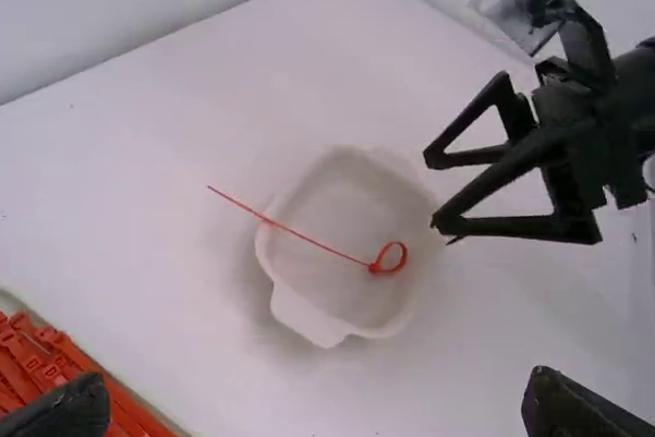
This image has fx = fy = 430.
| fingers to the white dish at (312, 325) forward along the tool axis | 17 cm |
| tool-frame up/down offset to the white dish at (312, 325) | 11 cm down |
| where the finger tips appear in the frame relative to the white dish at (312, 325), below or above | below |
